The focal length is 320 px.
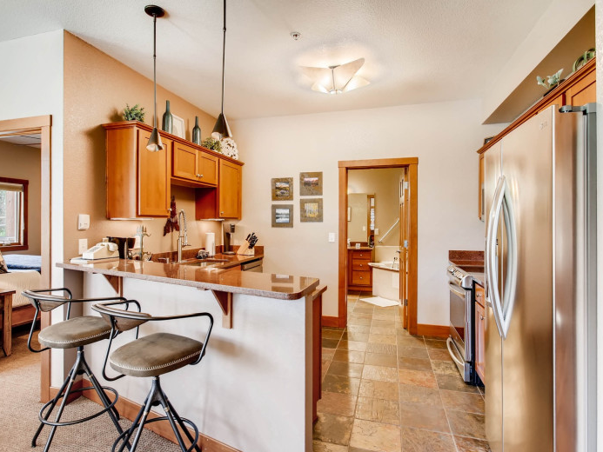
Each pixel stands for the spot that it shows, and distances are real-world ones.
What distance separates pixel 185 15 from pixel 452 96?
2943mm

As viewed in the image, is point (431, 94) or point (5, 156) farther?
point (5, 156)

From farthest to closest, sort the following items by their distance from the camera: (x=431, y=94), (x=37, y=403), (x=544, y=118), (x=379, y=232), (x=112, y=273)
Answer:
(x=379, y=232) → (x=431, y=94) → (x=37, y=403) → (x=112, y=273) → (x=544, y=118)

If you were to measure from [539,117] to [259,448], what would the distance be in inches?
80.0

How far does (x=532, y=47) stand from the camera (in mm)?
2461

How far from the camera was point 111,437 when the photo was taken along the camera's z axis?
1.95 m

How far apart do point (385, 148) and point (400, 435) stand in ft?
10.1

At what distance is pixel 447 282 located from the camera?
3.93 metres

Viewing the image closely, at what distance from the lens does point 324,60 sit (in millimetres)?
2860

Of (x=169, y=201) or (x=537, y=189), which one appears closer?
(x=537, y=189)

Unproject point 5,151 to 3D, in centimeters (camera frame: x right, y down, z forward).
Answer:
(-493, -124, 521)

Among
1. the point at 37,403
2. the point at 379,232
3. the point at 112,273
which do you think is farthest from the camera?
the point at 379,232

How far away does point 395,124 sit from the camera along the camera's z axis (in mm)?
4054

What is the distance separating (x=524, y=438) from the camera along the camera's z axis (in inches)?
59.9

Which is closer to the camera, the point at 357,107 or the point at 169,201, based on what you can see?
the point at 169,201

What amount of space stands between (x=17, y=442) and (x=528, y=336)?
9.39 ft

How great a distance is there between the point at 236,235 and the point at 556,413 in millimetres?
3873

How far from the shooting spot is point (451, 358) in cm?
327

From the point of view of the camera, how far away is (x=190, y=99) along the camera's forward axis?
374 centimetres

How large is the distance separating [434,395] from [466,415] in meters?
0.29

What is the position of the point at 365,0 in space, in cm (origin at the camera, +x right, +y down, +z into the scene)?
(41, -146, 211)

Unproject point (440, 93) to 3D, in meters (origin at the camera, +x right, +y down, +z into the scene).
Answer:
(1.54, -1.47, 3.67)

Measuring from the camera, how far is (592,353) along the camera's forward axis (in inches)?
49.4
